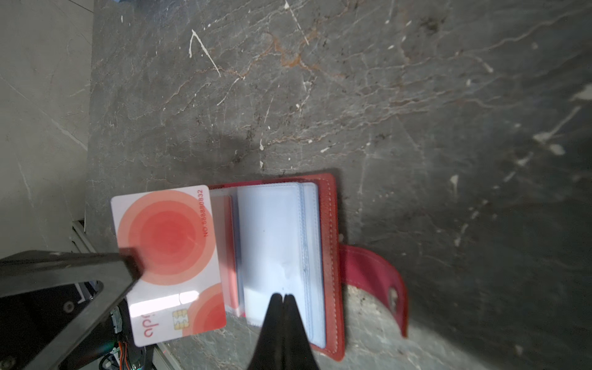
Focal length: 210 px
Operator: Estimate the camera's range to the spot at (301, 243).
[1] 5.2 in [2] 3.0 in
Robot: [1] 5.2 in
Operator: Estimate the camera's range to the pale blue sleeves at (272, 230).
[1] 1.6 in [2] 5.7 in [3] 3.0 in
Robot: [2] 5.7 in
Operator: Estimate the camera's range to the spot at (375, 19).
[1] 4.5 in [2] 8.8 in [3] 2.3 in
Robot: [1] 4.5 in
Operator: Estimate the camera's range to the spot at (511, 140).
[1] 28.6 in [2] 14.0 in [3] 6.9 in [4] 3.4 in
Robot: [4] 3.4 in
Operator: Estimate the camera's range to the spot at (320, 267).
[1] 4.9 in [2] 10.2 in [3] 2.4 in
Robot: [1] 4.9 in
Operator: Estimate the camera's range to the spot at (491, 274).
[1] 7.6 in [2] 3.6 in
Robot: [2] 3.6 in
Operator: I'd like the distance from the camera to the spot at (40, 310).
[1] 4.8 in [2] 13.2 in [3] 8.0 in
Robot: [1] 4.8 in
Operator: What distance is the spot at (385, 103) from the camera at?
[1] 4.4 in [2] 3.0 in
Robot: [1] 4.4 in
